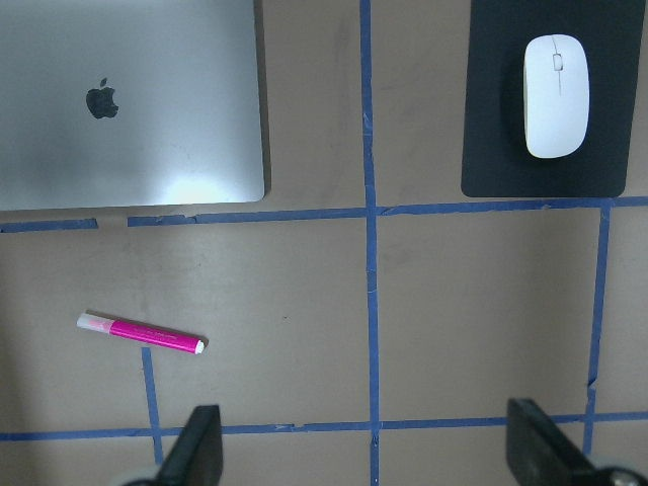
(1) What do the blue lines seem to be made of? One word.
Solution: Tape
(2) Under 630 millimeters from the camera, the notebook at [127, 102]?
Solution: yes
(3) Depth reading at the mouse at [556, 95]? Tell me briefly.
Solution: Around 435 millimeters.
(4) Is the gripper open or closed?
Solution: The gripper is open.
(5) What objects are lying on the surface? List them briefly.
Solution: Silver laptop, white mouse, black mouse pad, pink marker
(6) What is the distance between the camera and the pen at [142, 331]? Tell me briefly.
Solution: The pen at [142, 331] sits about 497 millimeters away.
